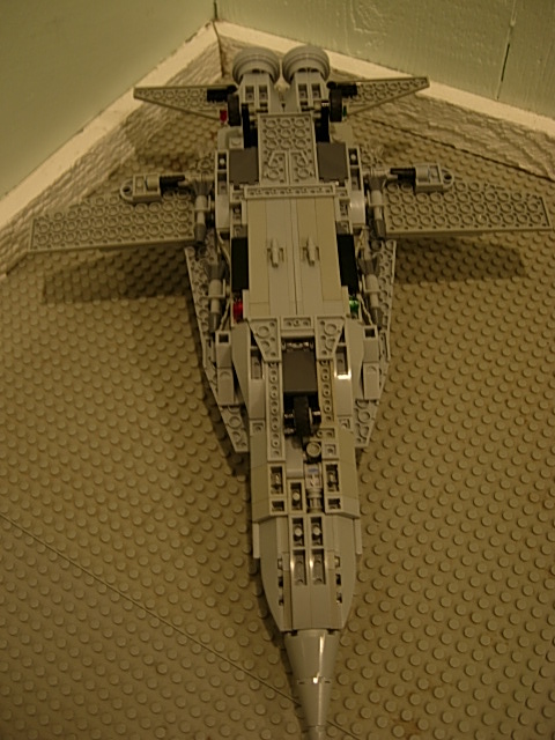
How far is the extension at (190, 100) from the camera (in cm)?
50.0
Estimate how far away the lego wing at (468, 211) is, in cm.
44.3
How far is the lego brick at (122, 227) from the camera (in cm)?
44.2
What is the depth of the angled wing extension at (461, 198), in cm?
44.0
